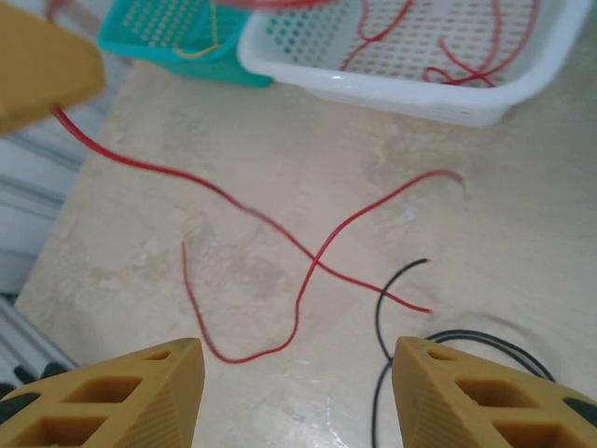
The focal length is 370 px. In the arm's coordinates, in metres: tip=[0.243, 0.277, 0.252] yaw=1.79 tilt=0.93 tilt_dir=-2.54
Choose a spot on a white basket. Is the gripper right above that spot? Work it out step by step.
White basket: at (299, 47)
Spot straight below the gripper: (431, 361)
Gap right in the picture: about -0.088 m
Gap up in the picture: about 0.309 m
Picture right, in the arm's axes = (cos(yaw), sin(yaw)) = (cos(1.79), sin(1.79)) = (-0.217, 0.976)
Picture up, in the arm's axes = (-sin(yaw), cos(yaw)) = (-0.976, -0.217)
Move = gap right * picture right + gap up * picture up = -0.088 * (-0.217, 0.976) + 0.309 * (-0.976, -0.217) = (-0.282, -0.153) m
Target = tip + move = (0.243, 0.277) + (-0.282, -0.153) = (-0.039, 0.124) m
Distance to move = sqrt((-0.282)^2 + (-0.153)^2) = 0.321 m
Lined up (within 0.02 m)? 0.321 >= 0.02, so no
